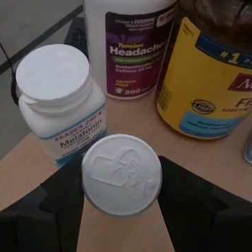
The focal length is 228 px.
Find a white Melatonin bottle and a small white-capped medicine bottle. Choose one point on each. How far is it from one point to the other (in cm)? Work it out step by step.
White Melatonin bottle: at (59, 98), depth ~ 10.8 cm
Small white-capped medicine bottle: at (121, 174), depth ~ 8.8 cm
Offset across the image ~ 4.2 cm
Depth offset = 10.8 - 8.8 = 2.0 cm
Distance = sqrt(offset across the image**2 + depth offset**2) = sqrt(4.2**2 + 2.0**2) = 4.7 cm
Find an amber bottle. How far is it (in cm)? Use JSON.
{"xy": [230, 63], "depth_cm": 11.0}
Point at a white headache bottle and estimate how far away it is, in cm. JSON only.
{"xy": [129, 42], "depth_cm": 14.5}
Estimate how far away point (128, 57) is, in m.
0.156
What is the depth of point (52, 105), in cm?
11.1
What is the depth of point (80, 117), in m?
0.129
